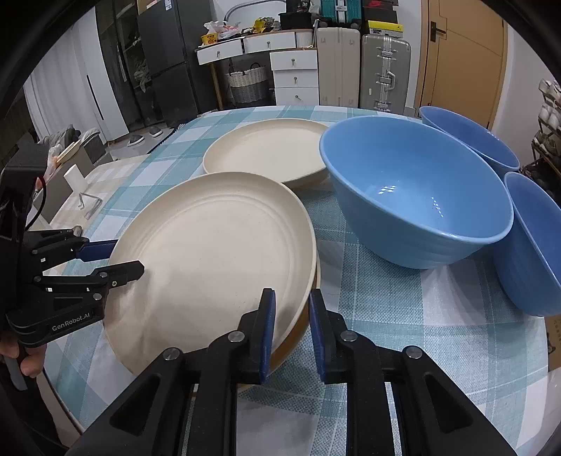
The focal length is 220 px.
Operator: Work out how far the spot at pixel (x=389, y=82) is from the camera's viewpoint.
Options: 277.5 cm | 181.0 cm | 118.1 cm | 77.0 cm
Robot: 118.1 cm
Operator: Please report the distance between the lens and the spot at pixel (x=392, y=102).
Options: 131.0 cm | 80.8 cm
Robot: 131.0 cm
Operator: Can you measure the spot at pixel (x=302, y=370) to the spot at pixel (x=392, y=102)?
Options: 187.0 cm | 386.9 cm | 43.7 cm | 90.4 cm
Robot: 187.0 cm
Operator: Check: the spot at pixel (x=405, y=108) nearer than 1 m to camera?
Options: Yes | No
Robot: No
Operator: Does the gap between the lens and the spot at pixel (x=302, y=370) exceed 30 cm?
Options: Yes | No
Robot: No
